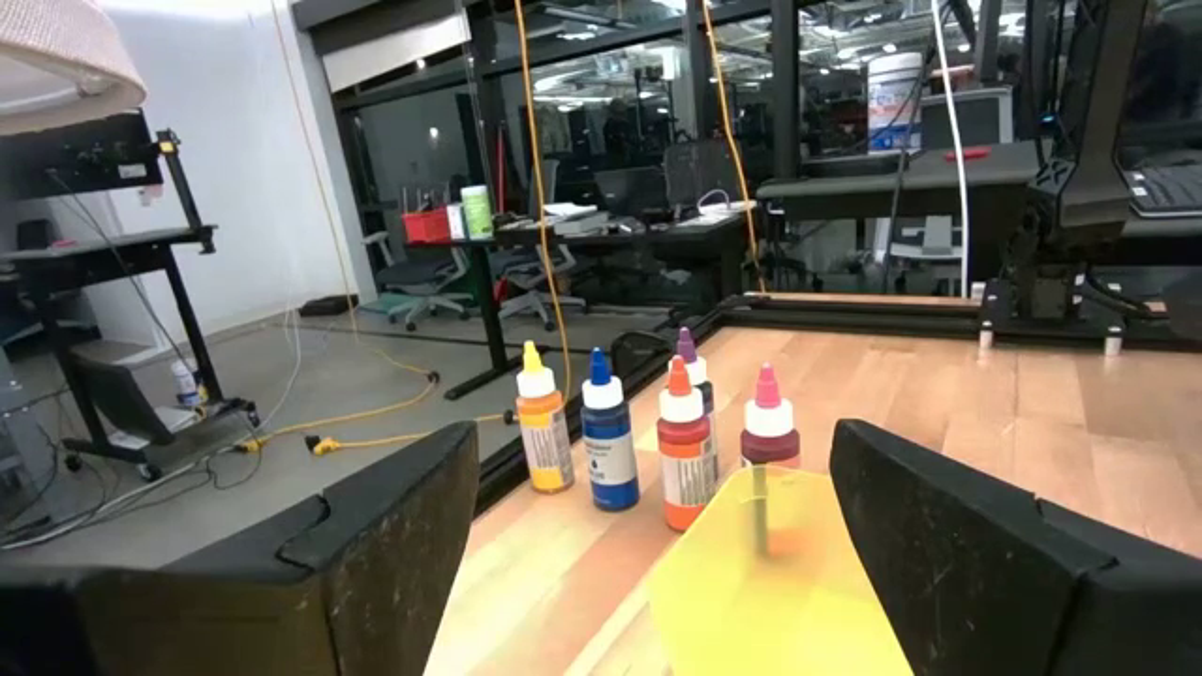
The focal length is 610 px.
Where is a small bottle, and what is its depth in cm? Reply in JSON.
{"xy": [607, 412], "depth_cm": 43.6}
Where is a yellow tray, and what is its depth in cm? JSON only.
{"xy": [765, 607], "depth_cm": 34.6}
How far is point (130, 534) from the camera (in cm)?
231.3
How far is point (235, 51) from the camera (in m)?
4.53
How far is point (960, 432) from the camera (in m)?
0.50
